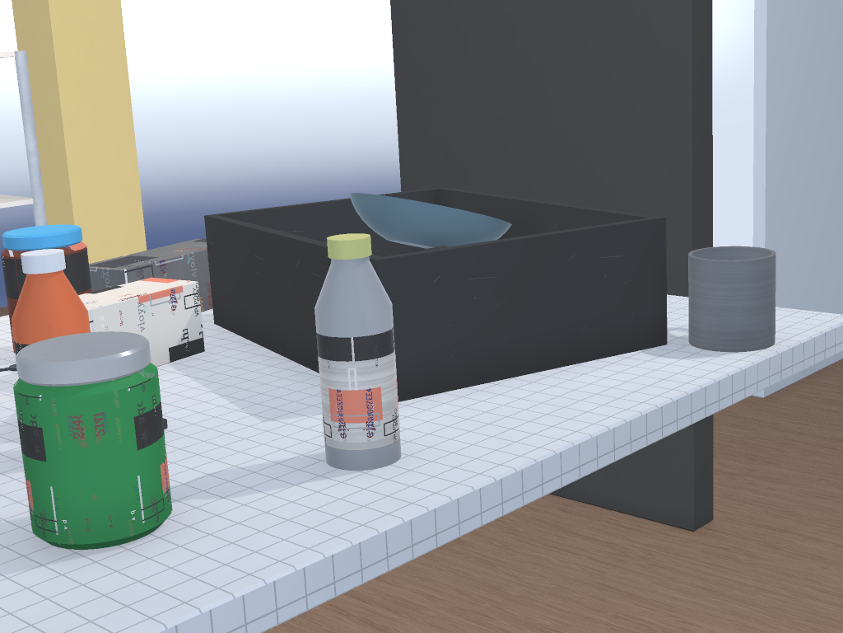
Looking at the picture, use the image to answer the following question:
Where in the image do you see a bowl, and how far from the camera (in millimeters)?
[425, 222], 1187 millimeters

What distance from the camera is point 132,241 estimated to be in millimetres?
3883

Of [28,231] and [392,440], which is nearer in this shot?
[392,440]

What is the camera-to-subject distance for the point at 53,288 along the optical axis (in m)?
0.864

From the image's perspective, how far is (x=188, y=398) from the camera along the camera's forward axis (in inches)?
40.83

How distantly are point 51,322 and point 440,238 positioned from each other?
1.493 feet

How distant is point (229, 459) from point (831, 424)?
2.783 m

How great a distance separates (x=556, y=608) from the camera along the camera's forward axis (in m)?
2.343

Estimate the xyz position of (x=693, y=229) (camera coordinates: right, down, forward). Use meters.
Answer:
(0.570, -0.182, 2.522)

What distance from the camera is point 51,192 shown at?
378.4 cm

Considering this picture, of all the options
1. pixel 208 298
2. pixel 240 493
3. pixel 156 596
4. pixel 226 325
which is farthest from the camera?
pixel 208 298

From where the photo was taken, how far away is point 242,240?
1.212 m

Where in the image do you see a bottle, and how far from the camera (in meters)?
[356,360], 0.817 meters

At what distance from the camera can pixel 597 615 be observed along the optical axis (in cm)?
230.7

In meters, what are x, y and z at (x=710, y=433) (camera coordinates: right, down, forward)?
(0.642, 0.260, 2.671)

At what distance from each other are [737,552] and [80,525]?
2068 millimetres

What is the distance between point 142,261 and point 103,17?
2630 millimetres

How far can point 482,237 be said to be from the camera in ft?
4.000

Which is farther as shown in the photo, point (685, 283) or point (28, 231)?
point (685, 283)
